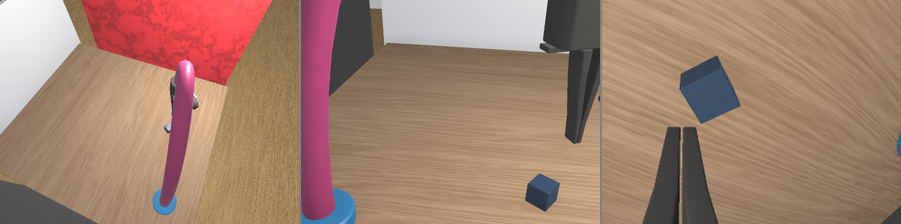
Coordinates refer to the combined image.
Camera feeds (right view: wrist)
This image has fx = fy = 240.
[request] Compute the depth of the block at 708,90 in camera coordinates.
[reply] Approx. 16.2 centimetres.
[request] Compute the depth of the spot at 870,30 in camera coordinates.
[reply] Approx. 20.2 centimetres.
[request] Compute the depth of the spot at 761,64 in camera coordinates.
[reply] Approx. 19.6 centimetres.
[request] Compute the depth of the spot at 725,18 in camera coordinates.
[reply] Approx. 17.1 centimetres.
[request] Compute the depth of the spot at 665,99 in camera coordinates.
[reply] Approx. 19.2 centimetres.
